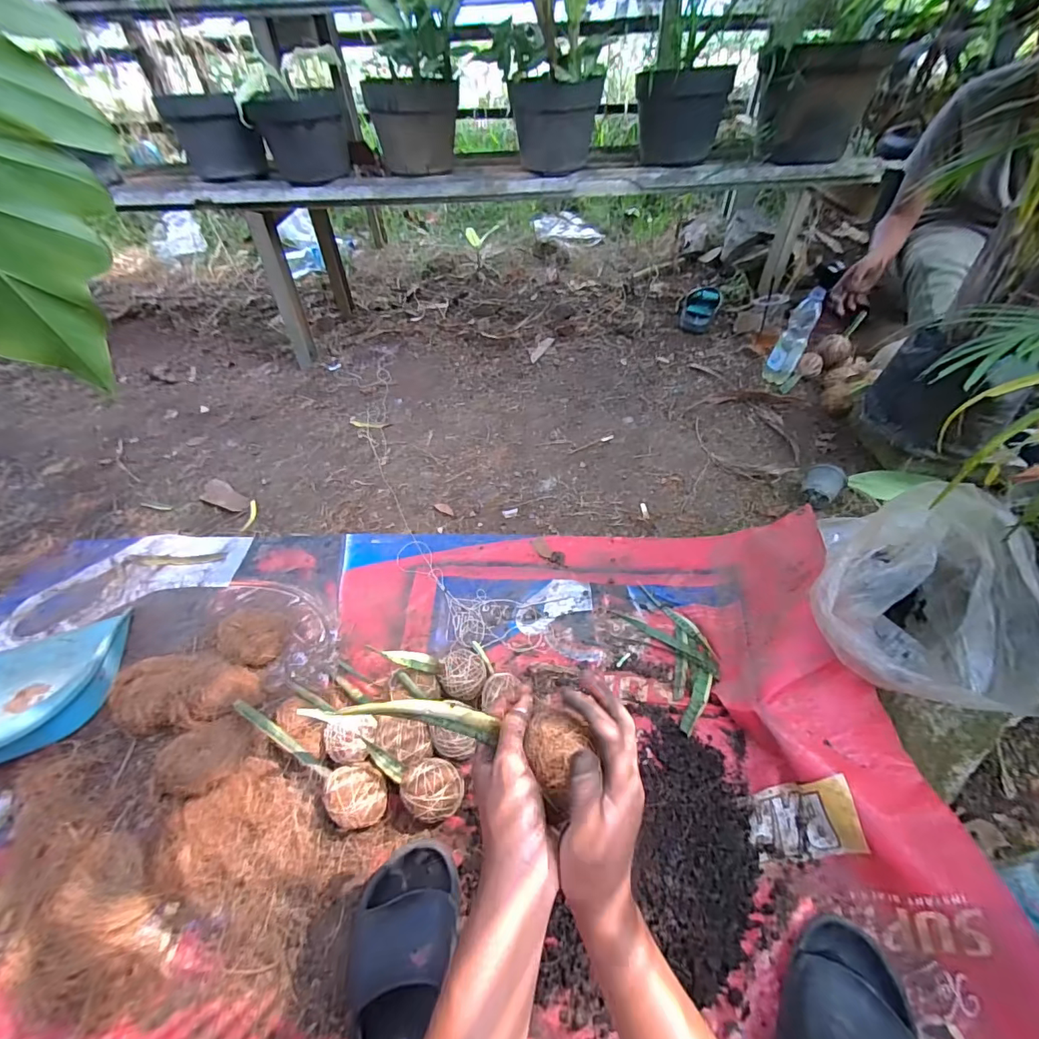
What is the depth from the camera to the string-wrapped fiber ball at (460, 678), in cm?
69.6
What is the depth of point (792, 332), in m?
1.172
